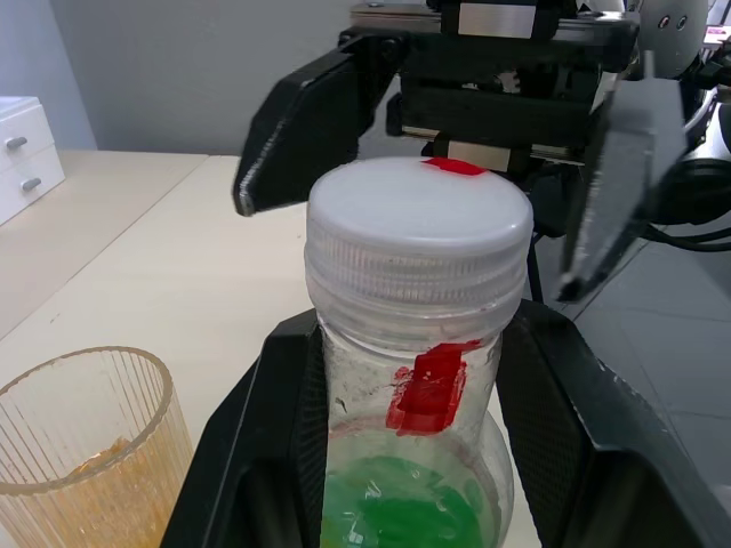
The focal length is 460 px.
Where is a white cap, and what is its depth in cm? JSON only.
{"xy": [417, 248], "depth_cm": 5.9}
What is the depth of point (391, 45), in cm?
11.7
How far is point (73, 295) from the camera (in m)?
0.385
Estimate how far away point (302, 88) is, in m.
0.096
